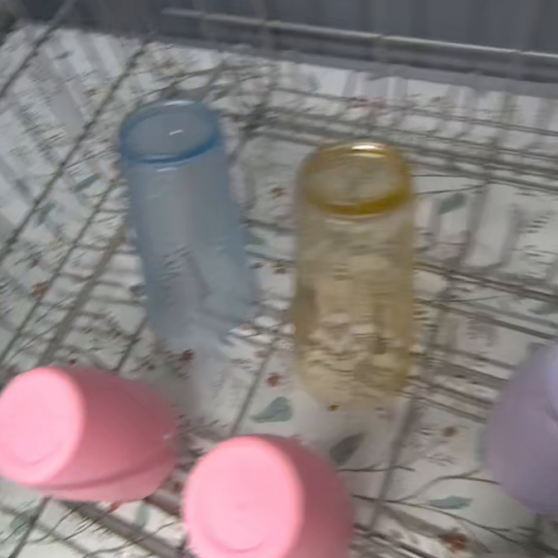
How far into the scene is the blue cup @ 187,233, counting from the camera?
The distance between the lens and the blue cup @ 187,233 is 0.353 meters.
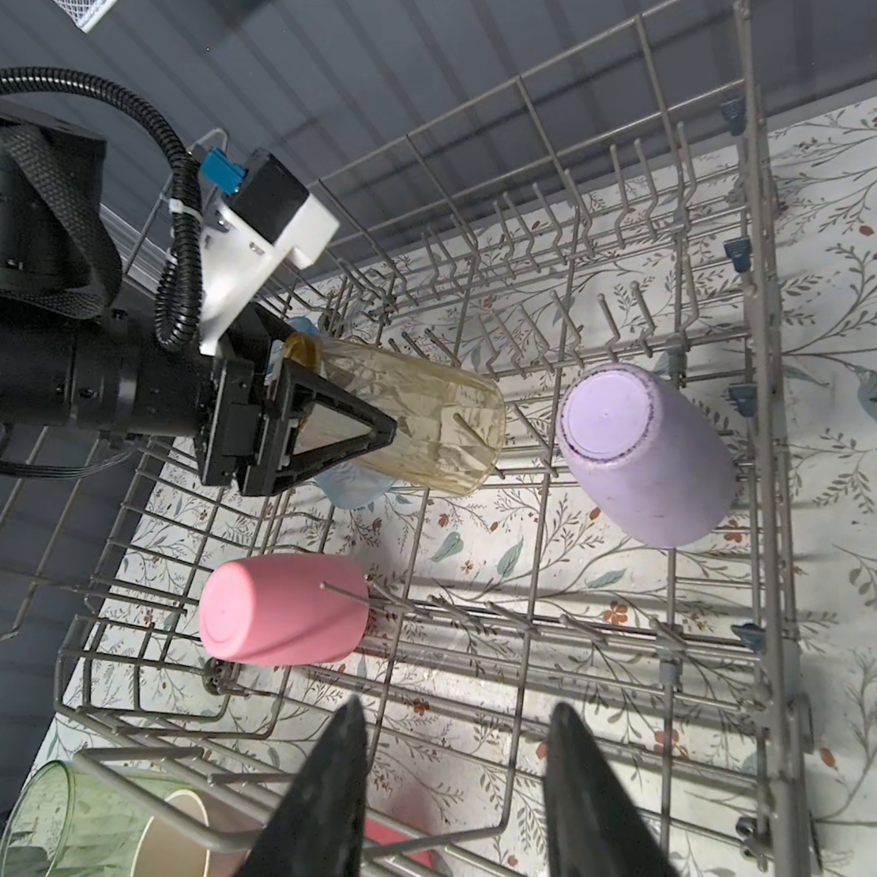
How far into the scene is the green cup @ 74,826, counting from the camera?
The distance between the lens and the green cup @ 74,826 is 0.358 meters.
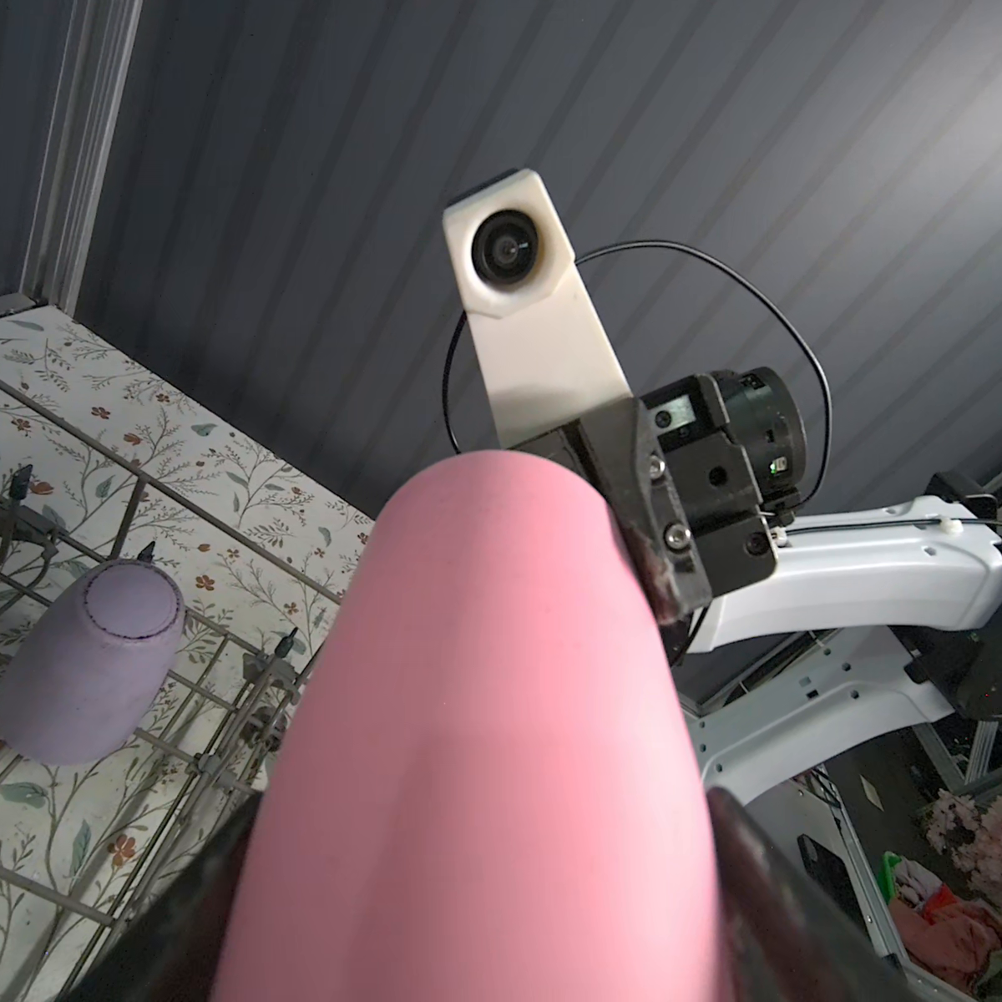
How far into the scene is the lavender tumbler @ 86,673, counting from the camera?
The distance between the lens and the lavender tumbler @ 86,673 is 0.284 meters.
